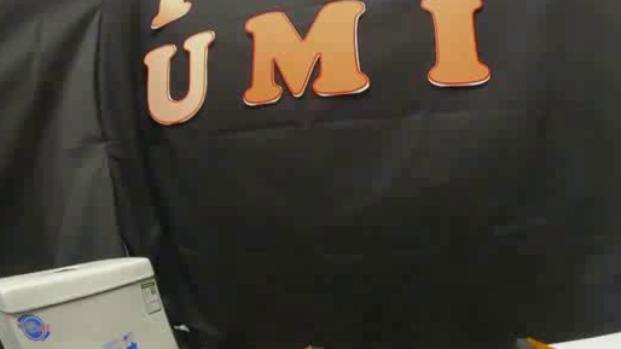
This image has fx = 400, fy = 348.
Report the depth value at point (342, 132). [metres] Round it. 1.10 m.
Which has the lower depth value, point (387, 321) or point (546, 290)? Point (546, 290).
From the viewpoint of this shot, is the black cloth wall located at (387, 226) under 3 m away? Yes.
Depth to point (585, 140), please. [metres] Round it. 0.85 m.
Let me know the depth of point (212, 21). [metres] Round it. 1.29 m.
